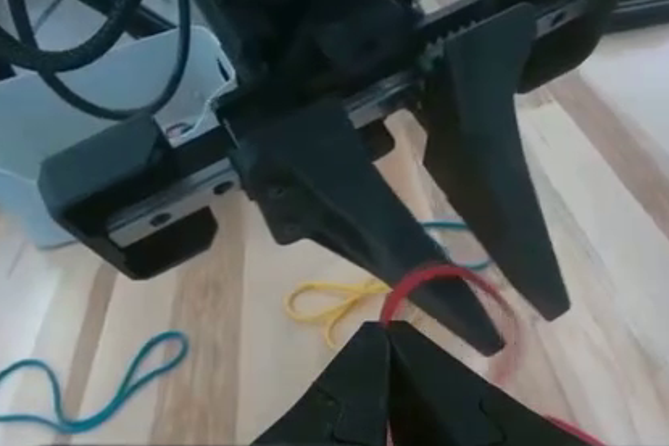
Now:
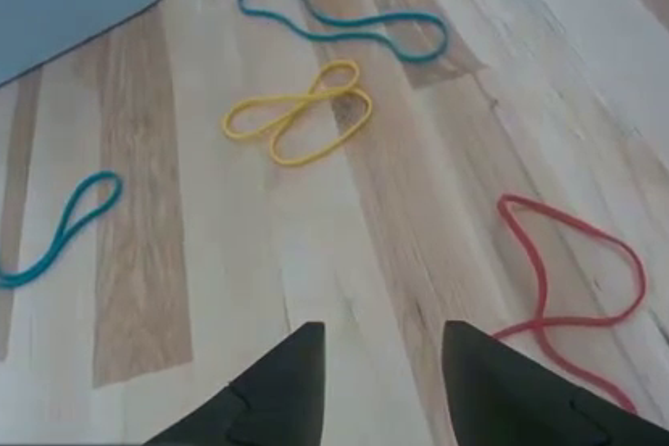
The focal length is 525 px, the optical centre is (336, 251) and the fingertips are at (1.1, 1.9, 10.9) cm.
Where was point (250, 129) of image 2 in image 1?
[309, 312]
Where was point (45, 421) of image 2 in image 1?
out of view
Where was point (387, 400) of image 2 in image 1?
out of view
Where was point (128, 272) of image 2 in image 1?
[181, 435]
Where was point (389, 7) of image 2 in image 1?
[444, 215]
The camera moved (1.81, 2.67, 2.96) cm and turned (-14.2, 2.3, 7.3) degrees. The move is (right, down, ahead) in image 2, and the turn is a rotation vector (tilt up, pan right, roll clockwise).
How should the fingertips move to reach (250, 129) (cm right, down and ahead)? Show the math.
Same point in image 1: (309, 312)
Lens distortion: small
Without the rotation = (309, 312) rotated by (14.2, -2.3, -7.3) degrees = (287, 186)
Parallax in y = 186 - 129 = 57 px
Pixels from centre = 186 - 251 = -65 px
Depth = (focal length * move down - pixels from centre * move ahead) / parallax = (525 * 2.67 - (-65) * 2.96) / 57 = (1401.75 - (-192.4)) / 57 = 1594.15 / 57 = 28.0 cm
Right of the camera = (x - centre x) * depth / focal length = (250 - 336) * 28.0 / 525 = -4.6 cm
Down from the camera = (y - centre y) * depth / focal length = (129 - 251) * 28.0 / 525 = -6.5 cm
Offset = (right, down, depth) - fingertips = (-4.6, -6.5, 28.0) - (1.1, 1.9, 10.9) = (-5.7, -8.4, 17.1) cm
Between the fingers? no
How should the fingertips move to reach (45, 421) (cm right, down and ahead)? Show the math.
Same point in image 1: out of view, so can't triangulate
Estimated depth ~ 22.0 cm
Right of the camera = (x - centre x) * depth / focal length = (45 - 336) * 22.0 / 525 = -12.2 cm
Down from the camera = (y - centre y) * depth / focal length = (421 - 251) * 22.0 / 525 = 7.1 cm
Offset = (right, down, depth) - fingertips = (-12.2, 7.1, 22.0) - (1.1, 1.9, 10.9) = (-13.3, 5.2, 11.1) cm
Between the fingers? no
